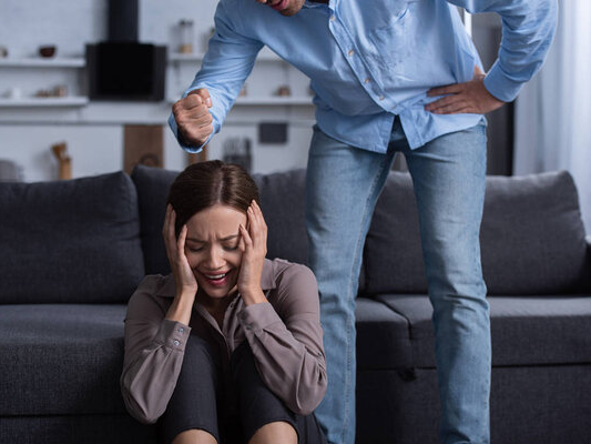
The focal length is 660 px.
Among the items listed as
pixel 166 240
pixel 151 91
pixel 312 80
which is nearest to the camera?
pixel 166 240

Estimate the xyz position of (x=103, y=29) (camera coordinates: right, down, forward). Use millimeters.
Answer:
(-1692, -1697, 5821)

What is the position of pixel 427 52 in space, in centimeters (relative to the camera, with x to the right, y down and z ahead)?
(29, -37, 144)

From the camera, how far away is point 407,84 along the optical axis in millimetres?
1439

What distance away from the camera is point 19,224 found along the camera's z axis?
204 centimetres

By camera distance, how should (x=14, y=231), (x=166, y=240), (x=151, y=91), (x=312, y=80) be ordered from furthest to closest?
(x=151, y=91)
(x=14, y=231)
(x=312, y=80)
(x=166, y=240)

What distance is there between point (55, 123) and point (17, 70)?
1.86 ft

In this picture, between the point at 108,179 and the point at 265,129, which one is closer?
the point at 108,179

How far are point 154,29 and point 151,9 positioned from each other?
0.18 m

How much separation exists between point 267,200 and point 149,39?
4198mm

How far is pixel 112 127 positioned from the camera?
576cm

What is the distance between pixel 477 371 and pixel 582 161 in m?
2.04

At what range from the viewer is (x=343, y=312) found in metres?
1.46

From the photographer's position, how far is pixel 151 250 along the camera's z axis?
210cm

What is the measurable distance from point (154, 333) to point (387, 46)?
0.76m

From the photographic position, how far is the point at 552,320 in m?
1.77

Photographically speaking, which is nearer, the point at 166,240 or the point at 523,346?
the point at 166,240

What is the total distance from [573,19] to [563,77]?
28cm

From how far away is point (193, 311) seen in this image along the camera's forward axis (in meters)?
1.33

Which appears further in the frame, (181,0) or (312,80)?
(181,0)

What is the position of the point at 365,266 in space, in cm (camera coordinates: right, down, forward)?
(23, 15, 220)

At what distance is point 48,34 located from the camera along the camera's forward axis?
5751 millimetres

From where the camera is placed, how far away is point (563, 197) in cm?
231
